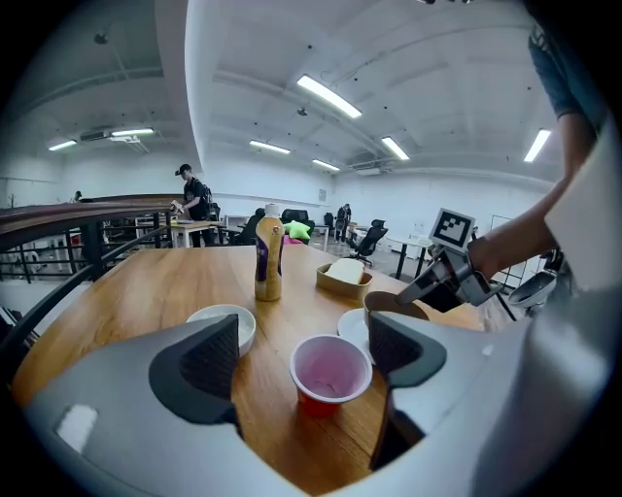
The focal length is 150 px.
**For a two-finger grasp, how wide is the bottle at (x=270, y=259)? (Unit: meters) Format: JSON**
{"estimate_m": 0.050}

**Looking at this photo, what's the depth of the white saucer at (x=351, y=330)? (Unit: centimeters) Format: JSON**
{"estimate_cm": 24.1}

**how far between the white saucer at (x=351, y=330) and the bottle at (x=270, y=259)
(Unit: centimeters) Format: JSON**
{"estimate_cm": 21.1}

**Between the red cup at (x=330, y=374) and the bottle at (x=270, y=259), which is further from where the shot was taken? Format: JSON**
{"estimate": "bottle"}

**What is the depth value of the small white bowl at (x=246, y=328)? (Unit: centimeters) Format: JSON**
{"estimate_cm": 18.9}

